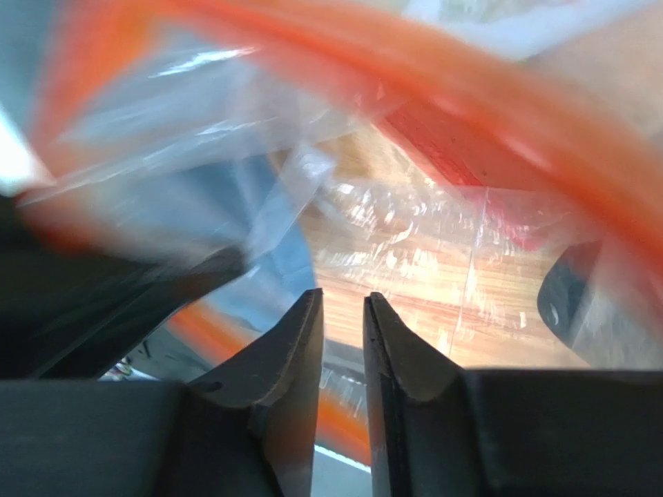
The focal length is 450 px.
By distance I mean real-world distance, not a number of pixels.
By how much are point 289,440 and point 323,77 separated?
0.23 meters

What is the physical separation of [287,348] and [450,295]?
223mm

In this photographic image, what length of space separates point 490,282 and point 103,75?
9.62 inches

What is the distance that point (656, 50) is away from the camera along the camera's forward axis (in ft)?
0.62

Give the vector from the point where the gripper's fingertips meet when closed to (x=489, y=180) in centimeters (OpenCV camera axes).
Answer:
(8.6, -5.5, 9.8)

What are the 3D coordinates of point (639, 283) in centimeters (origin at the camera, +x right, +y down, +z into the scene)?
(17.0, 1.9, 24.0)

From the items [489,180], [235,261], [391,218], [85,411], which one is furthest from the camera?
[391,218]

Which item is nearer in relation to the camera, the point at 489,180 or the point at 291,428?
the point at 291,428

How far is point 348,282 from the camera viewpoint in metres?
0.33

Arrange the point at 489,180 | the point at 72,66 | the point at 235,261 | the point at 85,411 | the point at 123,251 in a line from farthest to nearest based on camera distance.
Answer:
the point at 489,180 → the point at 72,66 → the point at 235,261 → the point at 123,251 → the point at 85,411

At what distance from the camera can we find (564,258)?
250 mm

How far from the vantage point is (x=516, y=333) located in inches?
11.41

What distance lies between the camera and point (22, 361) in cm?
11.6

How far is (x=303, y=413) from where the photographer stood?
3.54 inches

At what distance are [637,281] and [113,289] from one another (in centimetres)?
25.7

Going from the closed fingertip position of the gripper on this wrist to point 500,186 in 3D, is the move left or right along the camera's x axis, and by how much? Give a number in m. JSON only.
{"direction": "right", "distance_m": 0.091}

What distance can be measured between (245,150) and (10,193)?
0.499ft

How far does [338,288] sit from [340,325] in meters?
0.04

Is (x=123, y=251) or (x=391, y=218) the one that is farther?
(x=391, y=218)

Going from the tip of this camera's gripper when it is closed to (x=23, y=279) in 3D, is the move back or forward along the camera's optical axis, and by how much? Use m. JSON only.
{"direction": "back", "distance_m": 0.048}

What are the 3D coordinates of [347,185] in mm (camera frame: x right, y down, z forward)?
(11, -42, 297)

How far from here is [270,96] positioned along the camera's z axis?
0.27 meters

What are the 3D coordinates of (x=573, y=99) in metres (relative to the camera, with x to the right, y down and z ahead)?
(0.117, -0.073, 0.211)

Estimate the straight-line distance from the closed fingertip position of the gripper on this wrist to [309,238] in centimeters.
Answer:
16.9

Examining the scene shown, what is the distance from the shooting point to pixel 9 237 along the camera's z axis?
0.10 metres

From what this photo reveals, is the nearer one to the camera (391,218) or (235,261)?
(235,261)

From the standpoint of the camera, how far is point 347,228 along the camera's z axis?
1.013 feet
